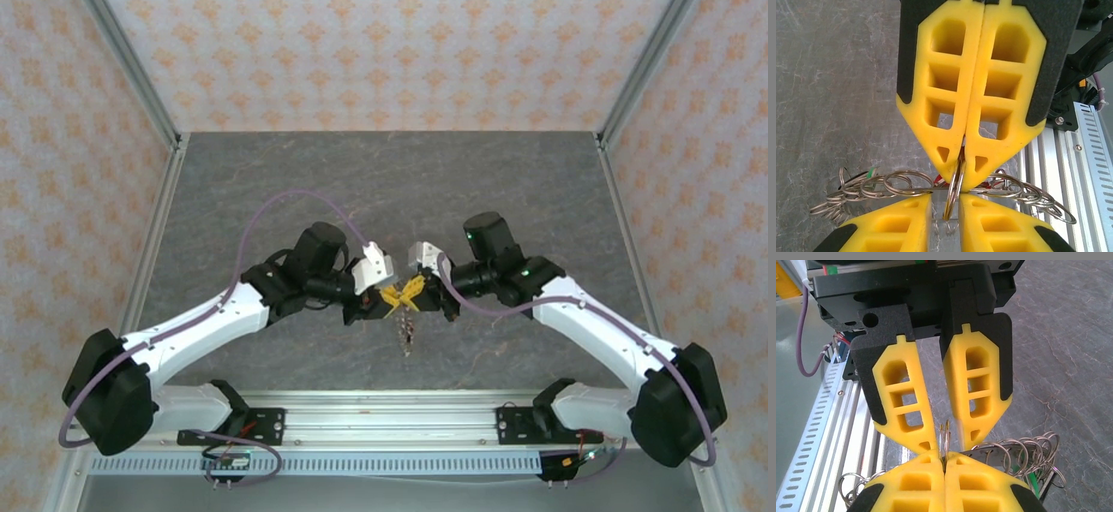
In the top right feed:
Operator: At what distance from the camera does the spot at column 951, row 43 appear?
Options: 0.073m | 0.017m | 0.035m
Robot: 0.073m
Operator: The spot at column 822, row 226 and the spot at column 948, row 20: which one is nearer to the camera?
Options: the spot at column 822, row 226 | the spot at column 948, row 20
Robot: the spot at column 948, row 20
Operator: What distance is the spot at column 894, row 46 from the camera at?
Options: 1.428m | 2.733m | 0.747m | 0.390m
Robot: 0.390m
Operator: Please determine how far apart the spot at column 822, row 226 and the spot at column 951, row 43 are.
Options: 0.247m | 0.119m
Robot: 0.247m
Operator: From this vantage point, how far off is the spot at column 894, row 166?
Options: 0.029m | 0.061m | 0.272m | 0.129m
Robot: 0.272m
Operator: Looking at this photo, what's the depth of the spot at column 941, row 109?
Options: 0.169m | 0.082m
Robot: 0.082m
